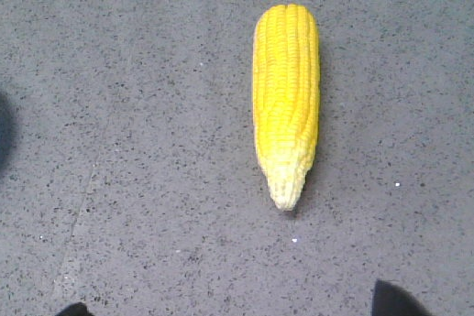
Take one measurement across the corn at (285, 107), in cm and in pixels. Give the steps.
Actual span ≈ 4.6 cm
Endpoints: (252, 107), (319, 107)
Apparent span = 319 - 252 = 67 px
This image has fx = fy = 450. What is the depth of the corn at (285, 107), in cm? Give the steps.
Distance = focal length × actual span / apparent span = 450 × 4.6 / 67 = 30.9 cm
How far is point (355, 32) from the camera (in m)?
0.410
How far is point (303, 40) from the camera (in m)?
0.338
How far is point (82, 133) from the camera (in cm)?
35.1
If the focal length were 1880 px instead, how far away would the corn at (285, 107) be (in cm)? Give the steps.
Distance = focal length × actual span / apparent span = 1880 × 4.6 / 67 = 129.1 cm
